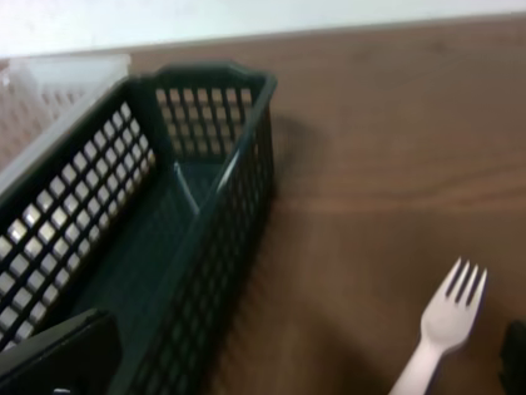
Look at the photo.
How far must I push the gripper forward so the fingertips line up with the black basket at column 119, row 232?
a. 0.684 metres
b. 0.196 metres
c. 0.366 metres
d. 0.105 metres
b.
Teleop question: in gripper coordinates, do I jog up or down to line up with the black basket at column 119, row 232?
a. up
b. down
b.
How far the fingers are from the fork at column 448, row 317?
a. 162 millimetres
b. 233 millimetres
a.
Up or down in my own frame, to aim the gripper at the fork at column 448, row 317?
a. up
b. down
b.
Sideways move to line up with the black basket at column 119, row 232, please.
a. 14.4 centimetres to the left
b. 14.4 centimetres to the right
a.
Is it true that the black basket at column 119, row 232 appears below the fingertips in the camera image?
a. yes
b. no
b.
